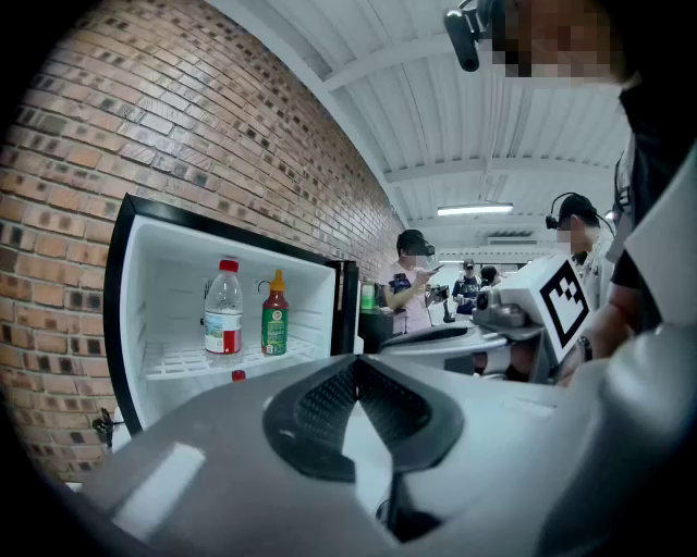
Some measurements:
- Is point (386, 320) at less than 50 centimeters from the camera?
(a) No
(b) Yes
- a
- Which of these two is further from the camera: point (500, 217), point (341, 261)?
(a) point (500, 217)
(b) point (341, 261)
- a
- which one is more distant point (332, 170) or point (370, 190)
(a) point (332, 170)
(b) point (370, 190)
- b
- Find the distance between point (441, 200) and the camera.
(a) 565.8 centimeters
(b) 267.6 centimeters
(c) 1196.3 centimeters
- b
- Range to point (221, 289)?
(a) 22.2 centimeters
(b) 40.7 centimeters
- a
